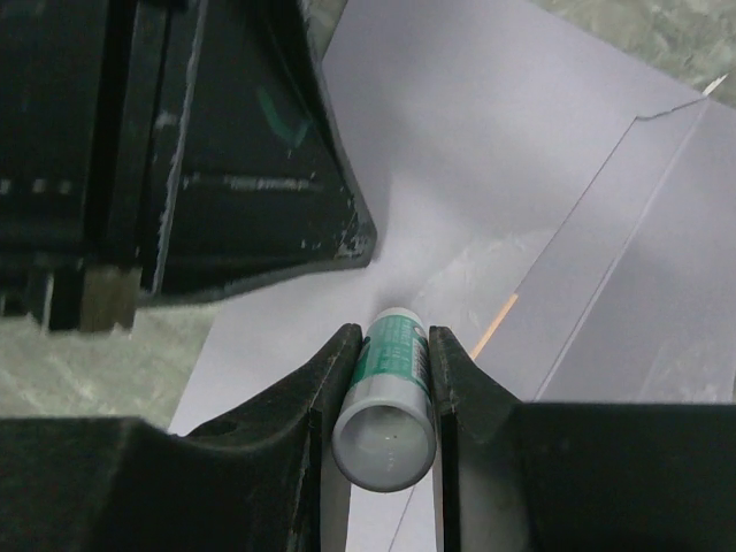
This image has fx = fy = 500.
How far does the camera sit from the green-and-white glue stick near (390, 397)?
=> Roughly 9.5 centimetres.
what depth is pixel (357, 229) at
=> Roughly 14.5 centimetres.
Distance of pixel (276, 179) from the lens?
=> Roughly 11.6 centimetres.
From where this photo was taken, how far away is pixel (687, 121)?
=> Roughly 14.3 centimetres.
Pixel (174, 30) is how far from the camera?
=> Roughly 7.5 centimetres.
